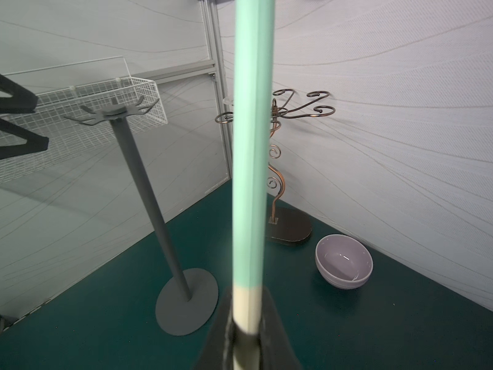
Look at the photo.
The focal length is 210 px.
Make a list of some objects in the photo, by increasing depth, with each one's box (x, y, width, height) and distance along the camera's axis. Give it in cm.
1. gray metal stand: [66, 98, 152, 238]; 47.3 cm
2. pink bowl: [315, 234, 58, 55]; 50.0 cm
3. bronze scroll stand: [215, 89, 120, 157]; 61.4 cm

